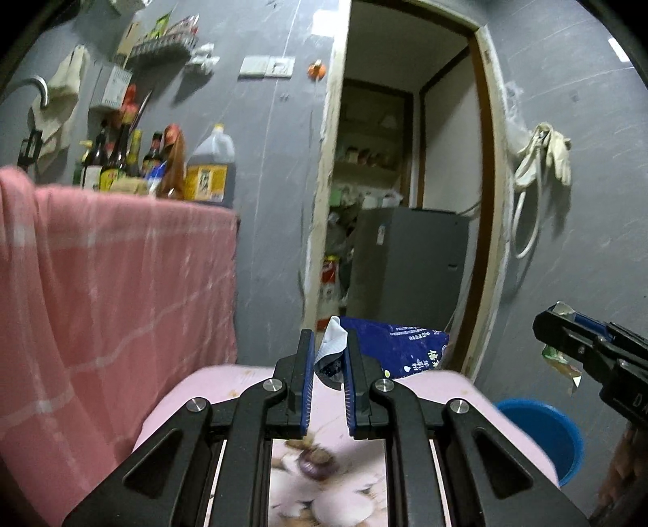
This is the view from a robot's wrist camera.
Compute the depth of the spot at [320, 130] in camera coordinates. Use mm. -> Its depth is about 657 mm.
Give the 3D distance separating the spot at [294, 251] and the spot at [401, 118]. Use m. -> 1.909 m
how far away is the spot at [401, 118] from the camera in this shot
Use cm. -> Its depth is about 184.4 cm.
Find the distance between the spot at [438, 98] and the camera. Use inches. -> The spot at [438, 98] sits about 55.4 in away.
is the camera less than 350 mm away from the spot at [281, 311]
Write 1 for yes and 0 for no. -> 0
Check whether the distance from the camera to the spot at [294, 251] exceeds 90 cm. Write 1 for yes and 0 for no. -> 0
